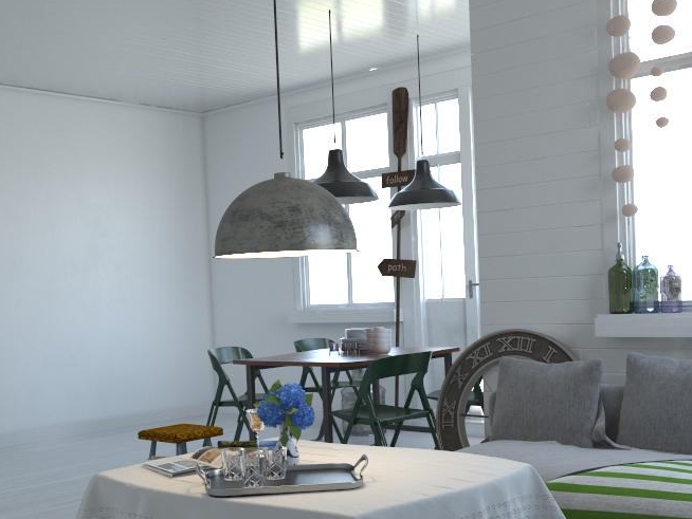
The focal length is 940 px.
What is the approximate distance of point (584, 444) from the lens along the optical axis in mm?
5090

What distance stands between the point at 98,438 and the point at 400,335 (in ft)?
10.8

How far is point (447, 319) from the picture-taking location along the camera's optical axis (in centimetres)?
932

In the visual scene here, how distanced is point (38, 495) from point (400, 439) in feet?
11.5

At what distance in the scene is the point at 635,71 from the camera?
5.59 meters

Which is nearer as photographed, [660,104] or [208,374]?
[660,104]

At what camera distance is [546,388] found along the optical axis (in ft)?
17.4

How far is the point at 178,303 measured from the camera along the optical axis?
1104 cm

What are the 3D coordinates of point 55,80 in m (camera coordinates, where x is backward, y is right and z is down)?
(-9.41, -2.93, -1.81)

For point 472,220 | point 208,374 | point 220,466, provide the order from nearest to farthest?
point 220,466
point 472,220
point 208,374

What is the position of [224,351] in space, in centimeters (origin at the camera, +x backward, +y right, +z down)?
(-795, -104, 79)

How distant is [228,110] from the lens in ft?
36.8

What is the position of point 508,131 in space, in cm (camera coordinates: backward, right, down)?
(-617, 103, -81)

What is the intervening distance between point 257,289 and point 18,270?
9.13 feet

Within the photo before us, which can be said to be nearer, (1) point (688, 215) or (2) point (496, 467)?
(2) point (496, 467)

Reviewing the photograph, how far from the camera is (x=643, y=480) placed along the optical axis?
14.1ft

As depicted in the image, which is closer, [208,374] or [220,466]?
[220,466]

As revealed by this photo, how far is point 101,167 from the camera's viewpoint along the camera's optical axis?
10303 mm

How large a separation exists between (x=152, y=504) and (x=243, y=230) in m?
1.10

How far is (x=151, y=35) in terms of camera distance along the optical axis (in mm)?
8034

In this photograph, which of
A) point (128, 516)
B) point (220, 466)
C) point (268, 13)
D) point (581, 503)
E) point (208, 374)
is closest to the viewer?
point (128, 516)

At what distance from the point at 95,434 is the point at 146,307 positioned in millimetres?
1656

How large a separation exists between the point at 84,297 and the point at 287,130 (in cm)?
292
